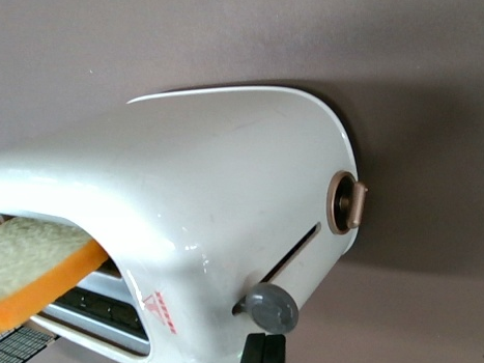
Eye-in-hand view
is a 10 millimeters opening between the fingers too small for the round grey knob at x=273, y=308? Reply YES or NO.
YES
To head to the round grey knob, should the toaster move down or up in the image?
Down
